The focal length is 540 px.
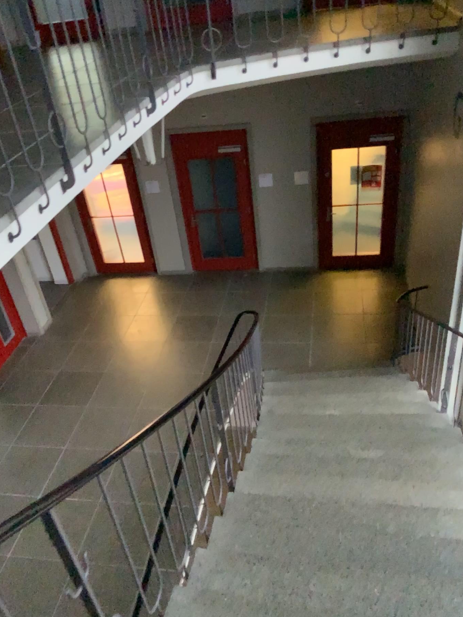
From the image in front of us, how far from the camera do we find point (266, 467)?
3657 millimetres

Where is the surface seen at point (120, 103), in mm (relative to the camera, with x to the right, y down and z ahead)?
(-716, -1329, 3502)

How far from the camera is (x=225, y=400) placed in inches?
140

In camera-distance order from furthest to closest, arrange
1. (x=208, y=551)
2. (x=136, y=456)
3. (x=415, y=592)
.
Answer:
(x=208, y=551) > (x=415, y=592) > (x=136, y=456)

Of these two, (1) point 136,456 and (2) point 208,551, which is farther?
(2) point 208,551

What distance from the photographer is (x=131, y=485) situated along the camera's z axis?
1884 mm

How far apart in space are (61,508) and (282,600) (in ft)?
4.09

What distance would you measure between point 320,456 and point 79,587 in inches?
99.3

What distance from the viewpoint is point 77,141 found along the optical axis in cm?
309

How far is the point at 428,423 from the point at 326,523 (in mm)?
1993

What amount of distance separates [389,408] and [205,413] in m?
2.57

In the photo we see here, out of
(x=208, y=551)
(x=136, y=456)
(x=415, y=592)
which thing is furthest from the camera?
(x=208, y=551)

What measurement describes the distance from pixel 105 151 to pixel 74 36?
74 centimetres

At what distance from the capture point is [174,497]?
7.68 ft

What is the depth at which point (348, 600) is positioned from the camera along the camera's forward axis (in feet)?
7.40

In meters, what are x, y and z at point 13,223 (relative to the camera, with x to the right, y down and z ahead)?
(-0.99, -0.38, 2.44)

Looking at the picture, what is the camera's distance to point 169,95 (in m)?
4.21

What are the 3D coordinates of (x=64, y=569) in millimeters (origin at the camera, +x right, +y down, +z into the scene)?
(-465, 728, 1505)

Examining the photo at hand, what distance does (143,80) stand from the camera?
12.5ft

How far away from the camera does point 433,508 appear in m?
3.01

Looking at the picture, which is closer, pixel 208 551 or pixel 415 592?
pixel 415 592

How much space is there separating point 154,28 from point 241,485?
10.6ft
